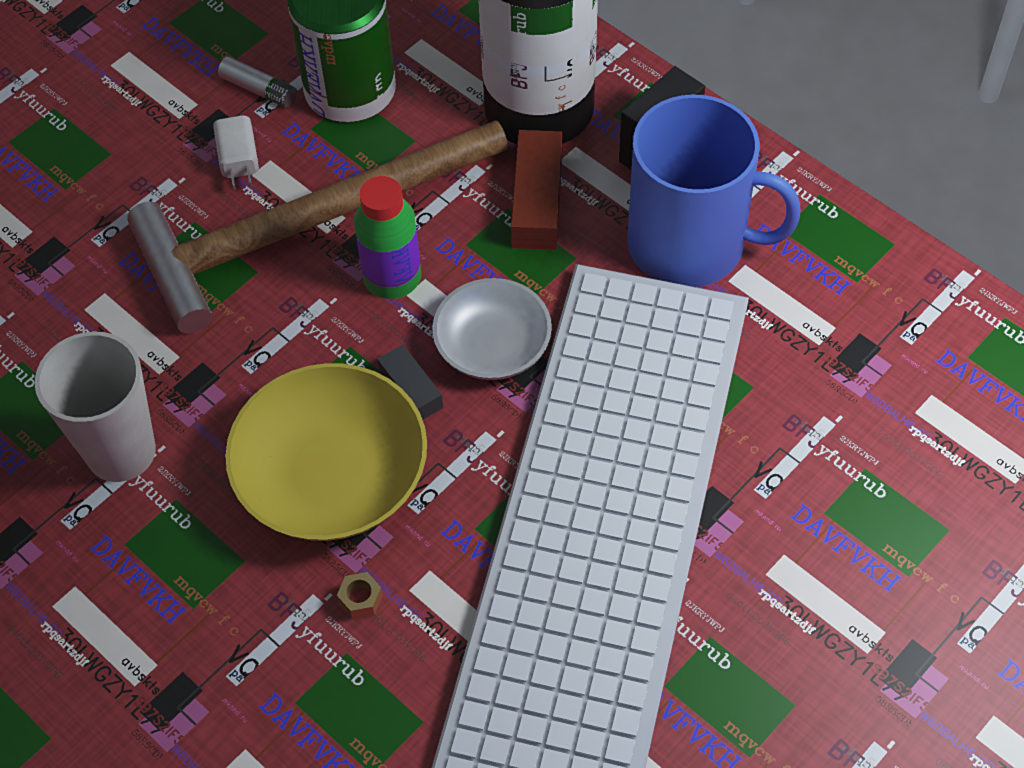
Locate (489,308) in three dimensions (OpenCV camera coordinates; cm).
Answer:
(-1.7, -5.6, 127.4)

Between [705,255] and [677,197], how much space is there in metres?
0.07

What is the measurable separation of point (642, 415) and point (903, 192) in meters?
1.25

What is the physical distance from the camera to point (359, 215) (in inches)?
48.33

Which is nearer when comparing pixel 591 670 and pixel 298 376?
pixel 591 670

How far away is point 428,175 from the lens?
132.7cm

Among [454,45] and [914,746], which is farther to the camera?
[454,45]

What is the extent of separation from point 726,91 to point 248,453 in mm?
1418

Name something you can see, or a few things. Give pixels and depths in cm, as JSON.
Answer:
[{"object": "plug", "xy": [236, 147], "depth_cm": 133.5}, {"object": "bowl", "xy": [326, 451], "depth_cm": 121.5}]

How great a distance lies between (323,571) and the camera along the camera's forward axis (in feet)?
3.84

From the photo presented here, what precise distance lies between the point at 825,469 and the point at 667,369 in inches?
5.18

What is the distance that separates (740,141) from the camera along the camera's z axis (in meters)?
1.24

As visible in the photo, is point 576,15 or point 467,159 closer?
point 576,15

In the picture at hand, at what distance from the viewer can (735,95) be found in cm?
244.5

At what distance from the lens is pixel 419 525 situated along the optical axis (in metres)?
1.19

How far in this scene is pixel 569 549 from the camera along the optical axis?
3.798 ft

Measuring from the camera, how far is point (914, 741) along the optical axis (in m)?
1.10

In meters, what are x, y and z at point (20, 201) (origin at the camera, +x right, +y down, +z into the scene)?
(-0.382, -0.142, 1.341)
